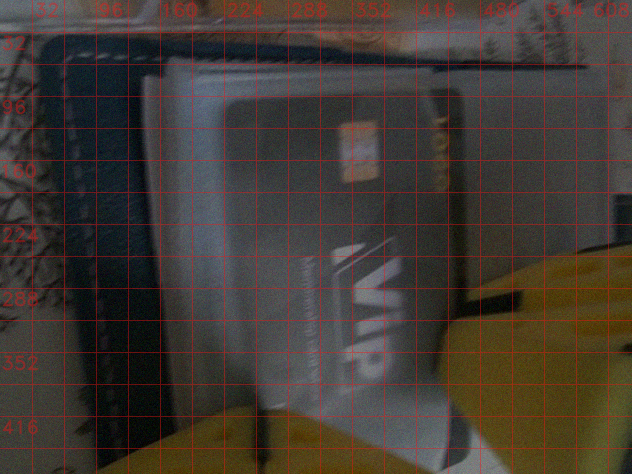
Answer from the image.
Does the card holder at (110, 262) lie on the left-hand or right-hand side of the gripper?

left

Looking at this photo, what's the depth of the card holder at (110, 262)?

approximately 8.1 cm

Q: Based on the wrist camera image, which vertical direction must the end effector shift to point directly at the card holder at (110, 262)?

up

